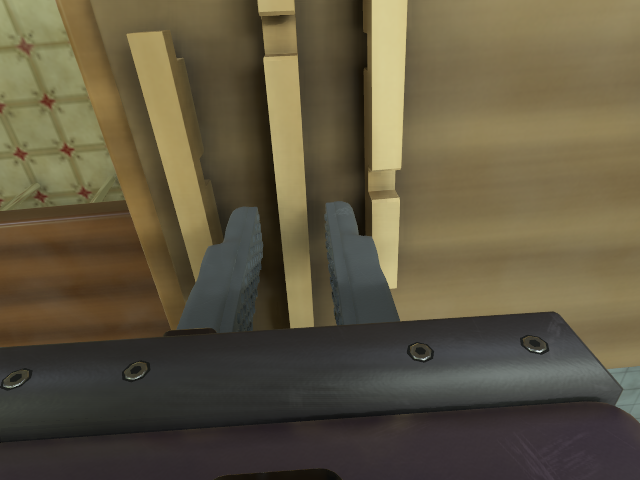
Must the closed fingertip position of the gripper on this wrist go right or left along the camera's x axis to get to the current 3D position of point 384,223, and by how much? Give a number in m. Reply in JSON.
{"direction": "right", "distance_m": 0.039}

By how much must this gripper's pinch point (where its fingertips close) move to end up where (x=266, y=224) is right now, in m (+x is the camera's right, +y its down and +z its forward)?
(-0.015, -0.002, 0.029)

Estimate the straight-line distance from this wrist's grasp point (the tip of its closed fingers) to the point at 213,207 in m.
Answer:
0.042

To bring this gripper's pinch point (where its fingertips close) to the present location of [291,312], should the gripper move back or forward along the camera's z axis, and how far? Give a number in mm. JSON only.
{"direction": "forward", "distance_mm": 32}

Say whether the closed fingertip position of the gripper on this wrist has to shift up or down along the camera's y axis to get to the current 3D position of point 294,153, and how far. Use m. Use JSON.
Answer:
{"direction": "up", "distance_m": 0.028}

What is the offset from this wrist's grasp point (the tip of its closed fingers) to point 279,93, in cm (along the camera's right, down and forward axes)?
(-0.4, -4.7, -2.0)

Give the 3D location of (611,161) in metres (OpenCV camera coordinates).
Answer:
(0.137, -0.037, 0.185)

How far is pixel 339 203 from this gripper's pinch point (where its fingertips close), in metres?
0.022

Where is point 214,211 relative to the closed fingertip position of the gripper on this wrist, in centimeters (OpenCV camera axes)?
(-3.7, -0.7, 1.8)

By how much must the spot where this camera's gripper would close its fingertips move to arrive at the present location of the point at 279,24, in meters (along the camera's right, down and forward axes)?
(-0.003, -0.071, -0.022)

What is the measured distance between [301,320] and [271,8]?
0.443 feet

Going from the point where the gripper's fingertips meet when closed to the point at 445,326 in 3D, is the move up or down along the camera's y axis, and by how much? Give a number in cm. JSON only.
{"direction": "down", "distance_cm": 2.3}

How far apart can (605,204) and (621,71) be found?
0.064 metres

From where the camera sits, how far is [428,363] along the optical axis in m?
0.068

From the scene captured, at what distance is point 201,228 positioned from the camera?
169 millimetres

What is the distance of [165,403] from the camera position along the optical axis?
0.064 metres

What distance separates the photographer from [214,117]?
16.6cm

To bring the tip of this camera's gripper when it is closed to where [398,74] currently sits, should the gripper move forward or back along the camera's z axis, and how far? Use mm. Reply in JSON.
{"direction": "back", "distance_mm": 21}

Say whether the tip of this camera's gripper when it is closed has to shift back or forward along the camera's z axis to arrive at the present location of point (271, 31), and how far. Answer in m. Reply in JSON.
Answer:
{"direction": "back", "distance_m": 0.021}
